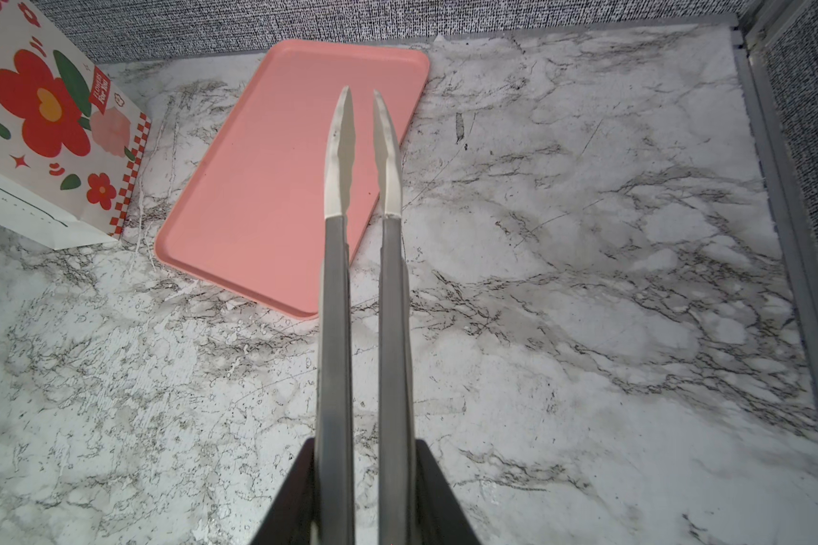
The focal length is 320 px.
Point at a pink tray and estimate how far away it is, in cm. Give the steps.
Pixel: (243, 229)
Endpoints: (236, 292), (340, 44)
Size in the image = √((340 − 236)² + (292 − 44)²) = 269 px
Actual size ≈ 38.0 cm
Distance = focal length × actual size / size in the image = 320 × 38.0 / 269 = 45.2 cm
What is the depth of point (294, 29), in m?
0.530
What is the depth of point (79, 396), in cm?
37.9
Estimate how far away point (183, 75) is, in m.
0.561
